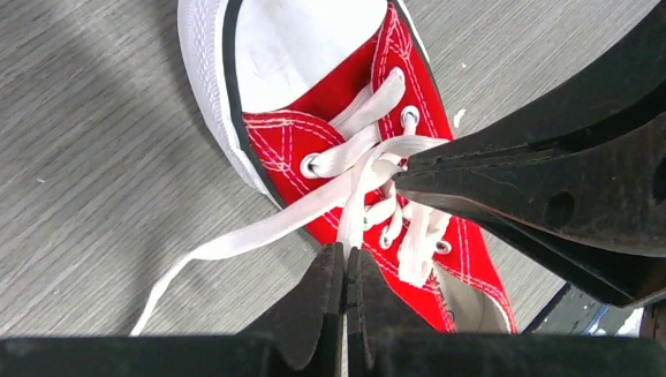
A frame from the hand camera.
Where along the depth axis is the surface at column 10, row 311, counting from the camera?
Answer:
181 millimeters
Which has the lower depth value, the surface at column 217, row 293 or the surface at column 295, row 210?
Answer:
the surface at column 295, row 210
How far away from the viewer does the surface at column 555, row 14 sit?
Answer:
281 millimeters
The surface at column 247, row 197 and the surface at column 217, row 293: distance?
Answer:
45 millimeters
